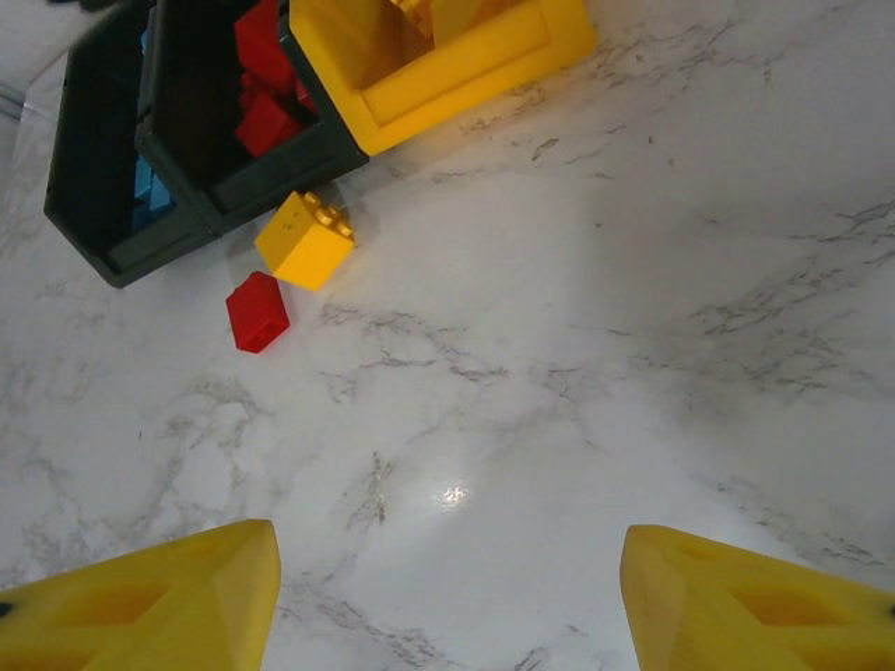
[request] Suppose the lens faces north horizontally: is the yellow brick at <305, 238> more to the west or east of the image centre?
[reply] west
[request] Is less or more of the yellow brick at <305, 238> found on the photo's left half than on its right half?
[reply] more
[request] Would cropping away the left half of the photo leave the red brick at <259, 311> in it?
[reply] no
